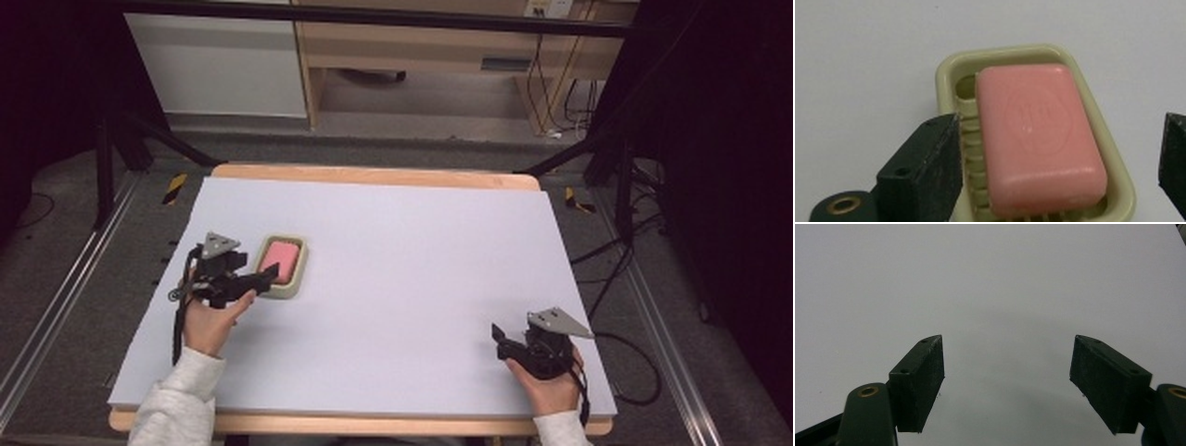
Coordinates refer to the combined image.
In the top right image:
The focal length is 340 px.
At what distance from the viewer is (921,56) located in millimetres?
247

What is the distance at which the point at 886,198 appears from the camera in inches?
2.84

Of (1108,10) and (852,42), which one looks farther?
(1108,10)

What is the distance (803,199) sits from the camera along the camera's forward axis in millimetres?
182

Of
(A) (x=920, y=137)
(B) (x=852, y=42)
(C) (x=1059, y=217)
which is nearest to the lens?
(A) (x=920, y=137)

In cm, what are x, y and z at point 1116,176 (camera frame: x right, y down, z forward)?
(6.1, 3.2, 15.5)

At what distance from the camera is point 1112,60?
0.811 ft

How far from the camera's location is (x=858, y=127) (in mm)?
209

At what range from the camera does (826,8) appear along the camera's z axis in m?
0.28

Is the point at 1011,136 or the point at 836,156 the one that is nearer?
the point at 1011,136

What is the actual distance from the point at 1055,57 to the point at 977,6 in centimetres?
10.7

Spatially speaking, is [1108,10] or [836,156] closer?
[836,156]

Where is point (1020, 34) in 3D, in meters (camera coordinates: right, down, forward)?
(0.024, -0.060, 0.263)

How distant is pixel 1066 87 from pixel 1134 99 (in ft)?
0.26

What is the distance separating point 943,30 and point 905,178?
8.24 inches

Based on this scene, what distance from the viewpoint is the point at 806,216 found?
0.578 ft

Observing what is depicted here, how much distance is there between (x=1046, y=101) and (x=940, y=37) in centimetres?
12.4

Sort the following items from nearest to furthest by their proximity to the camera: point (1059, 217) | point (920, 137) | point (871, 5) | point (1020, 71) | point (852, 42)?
point (920, 137)
point (1059, 217)
point (1020, 71)
point (852, 42)
point (871, 5)

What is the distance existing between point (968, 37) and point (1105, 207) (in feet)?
0.54

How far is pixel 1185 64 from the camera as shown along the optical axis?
0.25 m

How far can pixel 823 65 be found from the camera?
0.789 ft

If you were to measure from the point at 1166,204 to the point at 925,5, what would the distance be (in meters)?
0.23

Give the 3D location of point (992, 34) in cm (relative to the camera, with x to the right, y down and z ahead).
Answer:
(0.3, -5.9, 26.3)
